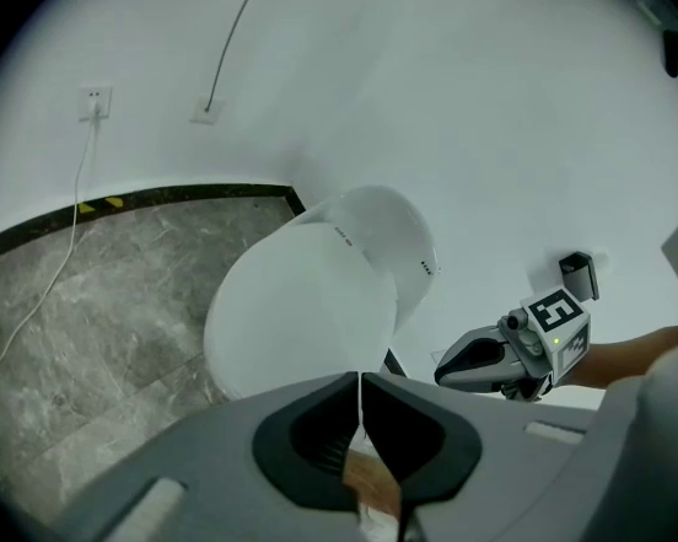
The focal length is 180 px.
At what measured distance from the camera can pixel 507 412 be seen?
37mm

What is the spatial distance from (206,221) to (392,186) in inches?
32.74

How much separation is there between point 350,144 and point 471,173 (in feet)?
1.882

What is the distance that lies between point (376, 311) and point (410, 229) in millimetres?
257

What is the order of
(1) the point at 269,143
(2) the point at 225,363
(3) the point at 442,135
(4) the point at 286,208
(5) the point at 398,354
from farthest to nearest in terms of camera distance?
(4) the point at 286,208 > (5) the point at 398,354 > (1) the point at 269,143 > (3) the point at 442,135 > (2) the point at 225,363

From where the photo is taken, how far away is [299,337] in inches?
12.12

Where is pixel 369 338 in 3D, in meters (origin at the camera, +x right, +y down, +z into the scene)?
(0.069, 0.158, 0.410)

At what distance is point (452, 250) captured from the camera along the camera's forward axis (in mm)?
703

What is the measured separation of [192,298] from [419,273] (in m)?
0.767

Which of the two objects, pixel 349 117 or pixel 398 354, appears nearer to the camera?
pixel 349 117

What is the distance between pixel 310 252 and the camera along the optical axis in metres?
0.402

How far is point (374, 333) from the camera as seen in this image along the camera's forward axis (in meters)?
0.427

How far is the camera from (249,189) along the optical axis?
2.978 ft

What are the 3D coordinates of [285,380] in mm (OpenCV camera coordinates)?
(-87, 170, 261)

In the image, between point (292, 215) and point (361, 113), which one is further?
point (292, 215)

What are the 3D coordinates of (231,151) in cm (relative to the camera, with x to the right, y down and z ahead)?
(-45.1, -49.4, 66.0)

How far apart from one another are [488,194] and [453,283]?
15.81 inches

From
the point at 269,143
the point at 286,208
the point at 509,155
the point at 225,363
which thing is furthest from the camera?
the point at 286,208

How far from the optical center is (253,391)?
22.6cm

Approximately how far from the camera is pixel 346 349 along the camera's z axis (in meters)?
0.359

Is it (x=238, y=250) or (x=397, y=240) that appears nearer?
(x=397, y=240)

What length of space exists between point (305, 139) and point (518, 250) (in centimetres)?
109.0

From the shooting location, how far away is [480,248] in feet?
2.082
